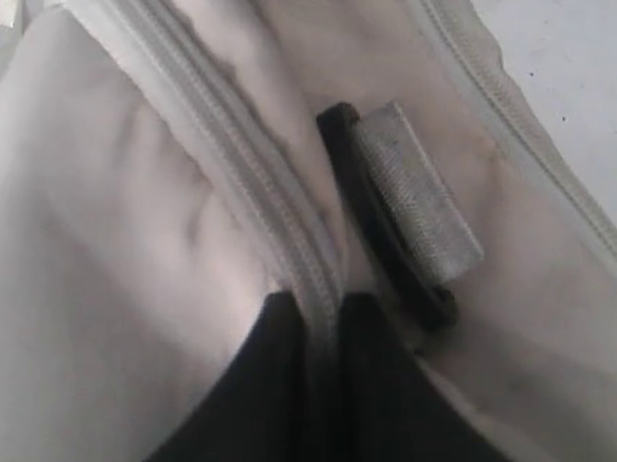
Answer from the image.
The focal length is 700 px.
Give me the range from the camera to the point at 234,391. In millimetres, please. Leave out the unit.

88

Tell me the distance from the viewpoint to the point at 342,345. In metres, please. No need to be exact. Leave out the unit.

0.10

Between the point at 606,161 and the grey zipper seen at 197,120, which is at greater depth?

point at 606,161

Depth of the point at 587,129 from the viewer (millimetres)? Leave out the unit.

354

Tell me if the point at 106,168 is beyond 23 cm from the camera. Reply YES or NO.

NO

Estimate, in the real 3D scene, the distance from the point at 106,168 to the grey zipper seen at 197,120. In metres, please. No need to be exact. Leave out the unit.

0.03

